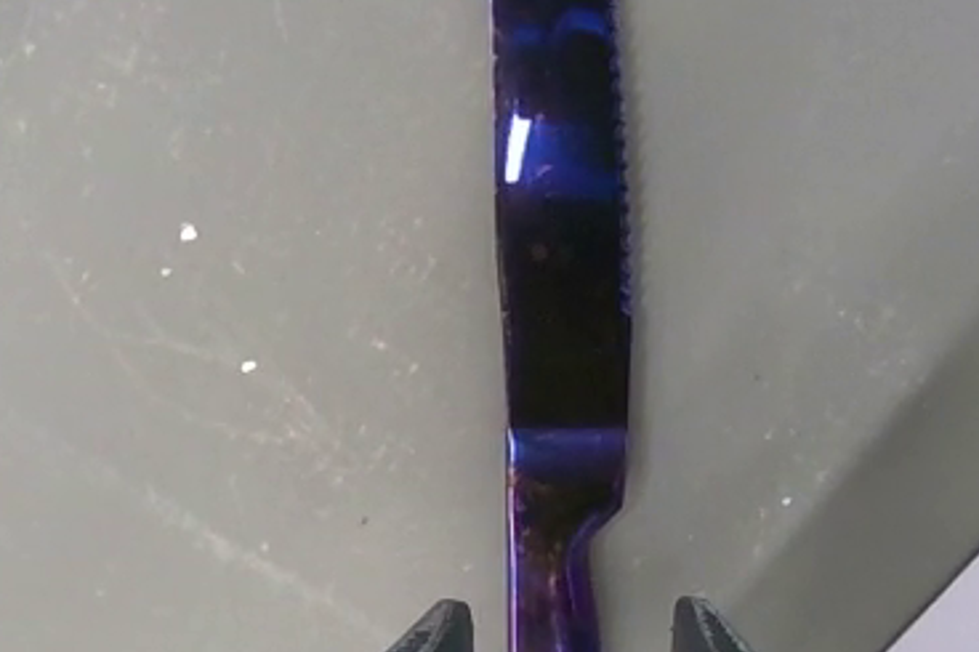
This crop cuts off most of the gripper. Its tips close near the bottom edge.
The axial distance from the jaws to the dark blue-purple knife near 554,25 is 6 centimeters.
